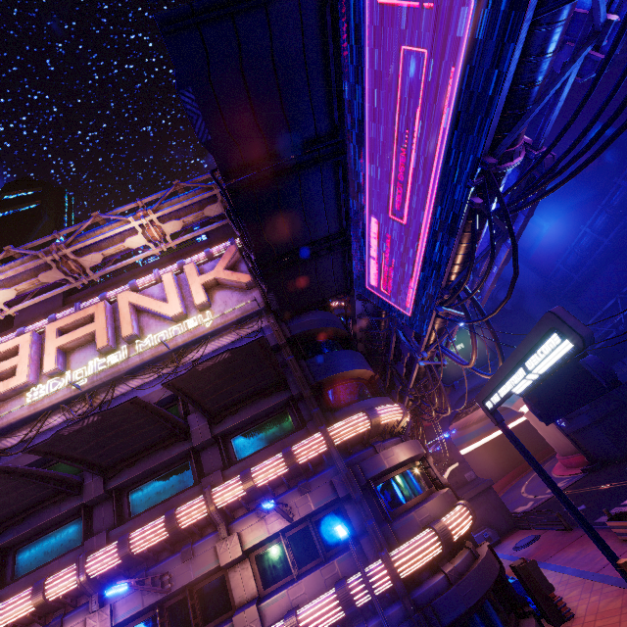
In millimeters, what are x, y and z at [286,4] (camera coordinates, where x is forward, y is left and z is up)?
(7652, 658, 7545)

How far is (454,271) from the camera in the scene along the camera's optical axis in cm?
1149

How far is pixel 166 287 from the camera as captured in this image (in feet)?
58.4

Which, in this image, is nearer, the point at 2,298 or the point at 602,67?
the point at 602,67

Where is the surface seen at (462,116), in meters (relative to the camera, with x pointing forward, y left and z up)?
(6.99, -3.33, 4.40)

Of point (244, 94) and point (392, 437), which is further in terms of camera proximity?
point (392, 437)

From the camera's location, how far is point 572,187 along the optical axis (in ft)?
123

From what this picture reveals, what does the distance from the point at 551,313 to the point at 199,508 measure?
13.2 m

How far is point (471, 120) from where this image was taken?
22.7ft

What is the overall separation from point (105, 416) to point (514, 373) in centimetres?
1334

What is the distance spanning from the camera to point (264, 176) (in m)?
10.7

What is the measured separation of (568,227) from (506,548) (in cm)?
3194

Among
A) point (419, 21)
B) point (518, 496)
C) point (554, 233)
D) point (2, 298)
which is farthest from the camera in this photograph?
point (518, 496)

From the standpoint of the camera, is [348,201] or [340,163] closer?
[340,163]

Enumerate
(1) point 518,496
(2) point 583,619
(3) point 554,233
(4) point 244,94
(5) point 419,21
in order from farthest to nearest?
(1) point 518,496
(3) point 554,233
(2) point 583,619
(4) point 244,94
(5) point 419,21

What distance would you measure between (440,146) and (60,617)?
2006 cm

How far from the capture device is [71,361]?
16.6 meters

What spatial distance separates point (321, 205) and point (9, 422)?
1808 cm

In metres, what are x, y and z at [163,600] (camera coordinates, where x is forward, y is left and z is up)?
(11.55, 5.54, -10.55)

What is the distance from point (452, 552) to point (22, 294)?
83.8ft

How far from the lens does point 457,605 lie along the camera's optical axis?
1033 centimetres

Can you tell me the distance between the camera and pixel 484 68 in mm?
6133

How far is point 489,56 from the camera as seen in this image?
19.6ft
